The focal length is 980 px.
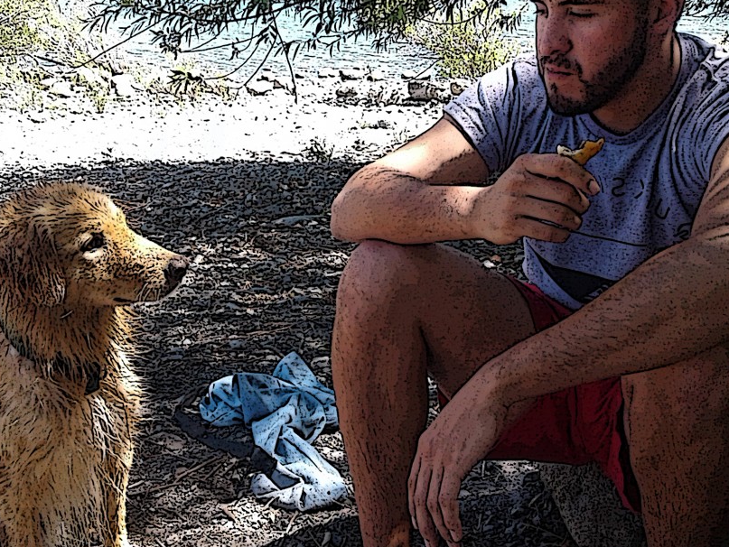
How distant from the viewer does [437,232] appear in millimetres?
2048

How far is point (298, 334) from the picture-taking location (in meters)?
4.12

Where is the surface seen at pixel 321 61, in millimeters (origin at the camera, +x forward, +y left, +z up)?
(8737, 386, 1891)

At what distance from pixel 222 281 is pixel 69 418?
7.31ft

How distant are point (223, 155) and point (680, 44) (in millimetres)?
4900

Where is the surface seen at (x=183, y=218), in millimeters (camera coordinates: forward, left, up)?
(5584, 1030, 312)

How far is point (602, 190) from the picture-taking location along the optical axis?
7.47 ft

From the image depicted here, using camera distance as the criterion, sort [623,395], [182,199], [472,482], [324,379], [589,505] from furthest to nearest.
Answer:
[182,199]
[324,379]
[472,482]
[589,505]
[623,395]

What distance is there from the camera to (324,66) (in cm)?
868

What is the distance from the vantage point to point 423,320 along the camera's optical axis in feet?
6.94

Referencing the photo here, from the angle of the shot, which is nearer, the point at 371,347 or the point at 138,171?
the point at 371,347

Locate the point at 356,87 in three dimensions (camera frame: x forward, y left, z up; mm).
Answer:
(8237, 68, 1571)

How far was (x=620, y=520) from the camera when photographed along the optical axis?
247 cm

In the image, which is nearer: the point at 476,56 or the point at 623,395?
the point at 623,395

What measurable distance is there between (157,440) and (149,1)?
2706 mm

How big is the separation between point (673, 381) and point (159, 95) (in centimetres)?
665

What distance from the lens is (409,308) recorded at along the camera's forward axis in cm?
209

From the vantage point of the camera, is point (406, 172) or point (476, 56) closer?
point (406, 172)

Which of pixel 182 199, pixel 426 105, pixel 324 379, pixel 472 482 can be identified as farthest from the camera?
pixel 426 105

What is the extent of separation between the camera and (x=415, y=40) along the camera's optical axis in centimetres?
833

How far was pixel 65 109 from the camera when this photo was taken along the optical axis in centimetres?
768

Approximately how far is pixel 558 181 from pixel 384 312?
0.46 meters

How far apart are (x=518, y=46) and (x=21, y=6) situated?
4.06 meters
